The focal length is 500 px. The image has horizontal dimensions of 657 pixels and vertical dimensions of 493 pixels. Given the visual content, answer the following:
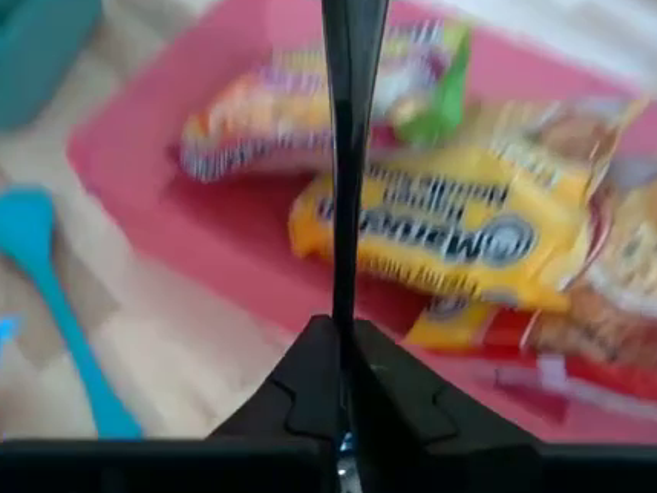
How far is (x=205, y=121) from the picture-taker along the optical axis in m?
0.243

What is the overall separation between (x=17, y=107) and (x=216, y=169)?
0.126m

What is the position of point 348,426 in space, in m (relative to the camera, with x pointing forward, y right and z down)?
(0.091, 0.004, 0.033)

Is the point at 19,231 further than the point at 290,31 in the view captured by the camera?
No

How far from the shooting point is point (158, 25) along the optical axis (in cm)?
33.3

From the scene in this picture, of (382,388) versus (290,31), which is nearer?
(382,388)

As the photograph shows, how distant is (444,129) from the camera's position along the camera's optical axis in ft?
0.719

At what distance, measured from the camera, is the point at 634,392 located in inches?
6.37

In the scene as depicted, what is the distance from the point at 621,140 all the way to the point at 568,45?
0.664 ft

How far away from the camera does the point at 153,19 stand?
13.21 inches

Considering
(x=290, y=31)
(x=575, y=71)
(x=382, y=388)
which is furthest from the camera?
(x=290, y=31)

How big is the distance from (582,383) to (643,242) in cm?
5.9

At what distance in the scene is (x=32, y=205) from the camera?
0.789 ft

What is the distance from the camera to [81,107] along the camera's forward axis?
29.0 cm

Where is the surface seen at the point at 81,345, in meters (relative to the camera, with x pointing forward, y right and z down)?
(0.217, -0.111, 0.045)

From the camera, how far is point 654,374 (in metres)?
0.161

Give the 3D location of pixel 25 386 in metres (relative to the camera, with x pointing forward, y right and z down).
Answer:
(0.210, -0.134, 0.062)

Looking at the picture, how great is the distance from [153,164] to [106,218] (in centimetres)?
3.8

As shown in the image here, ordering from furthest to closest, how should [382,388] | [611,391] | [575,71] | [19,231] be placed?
[575,71] > [19,231] > [611,391] > [382,388]

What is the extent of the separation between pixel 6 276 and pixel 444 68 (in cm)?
23.1

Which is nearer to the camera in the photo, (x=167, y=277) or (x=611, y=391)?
(x=611, y=391)

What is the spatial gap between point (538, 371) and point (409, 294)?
0.272 ft

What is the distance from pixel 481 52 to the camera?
0.901 ft
